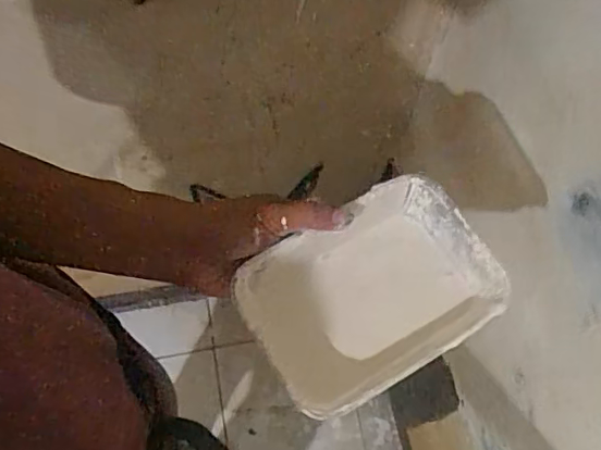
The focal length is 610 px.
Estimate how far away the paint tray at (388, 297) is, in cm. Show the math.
Endpoints: (269, 361), (476, 234)
Real span ~ 17.1 cm
Apparent span = sqrt((476 - 269)**2 + (361 - 234)**2) = 243 px
Depth = focal length * real span / apparent span = 610 * 17.1 / 243 = 42.9 cm
